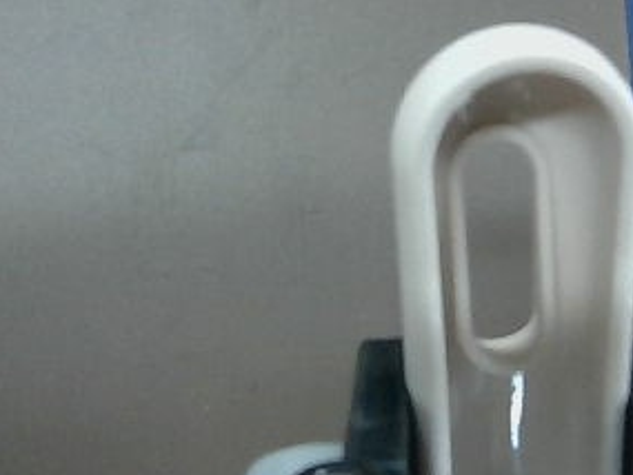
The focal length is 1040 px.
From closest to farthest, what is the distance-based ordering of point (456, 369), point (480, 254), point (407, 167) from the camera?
1. point (407, 167)
2. point (456, 369)
3. point (480, 254)

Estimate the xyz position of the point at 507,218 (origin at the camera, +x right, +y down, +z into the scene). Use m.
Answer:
(0.047, -0.004, 0.253)

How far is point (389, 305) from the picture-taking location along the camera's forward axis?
0.256 meters

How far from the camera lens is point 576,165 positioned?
0.451ft

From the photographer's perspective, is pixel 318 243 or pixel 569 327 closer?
pixel 569 327

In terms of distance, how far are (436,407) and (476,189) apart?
118mm

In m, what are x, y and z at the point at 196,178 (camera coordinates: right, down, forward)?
(-0.029, -0.014, 0.255)

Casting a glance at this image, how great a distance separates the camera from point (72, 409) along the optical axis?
258 millimetres

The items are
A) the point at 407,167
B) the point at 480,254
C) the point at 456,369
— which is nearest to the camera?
the point at 407,167

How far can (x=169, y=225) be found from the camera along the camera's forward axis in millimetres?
256

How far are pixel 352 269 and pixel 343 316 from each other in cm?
1.1

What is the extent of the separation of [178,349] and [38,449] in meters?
0.039

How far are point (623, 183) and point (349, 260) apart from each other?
12.8cm

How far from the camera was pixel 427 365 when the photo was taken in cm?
14.0

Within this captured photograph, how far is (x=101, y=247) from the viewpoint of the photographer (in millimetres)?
256

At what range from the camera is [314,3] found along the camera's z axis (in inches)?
9.94

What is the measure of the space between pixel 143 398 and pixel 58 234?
0.144 feet

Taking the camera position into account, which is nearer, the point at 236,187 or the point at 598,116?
the point at 598,116

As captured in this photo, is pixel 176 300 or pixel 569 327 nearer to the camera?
pixel 569 327

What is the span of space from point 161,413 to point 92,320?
28 millimetres

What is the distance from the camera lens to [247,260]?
0.840ft

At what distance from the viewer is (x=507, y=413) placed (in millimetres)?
163

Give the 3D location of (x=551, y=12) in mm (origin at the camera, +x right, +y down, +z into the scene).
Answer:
(59, -56, 252)
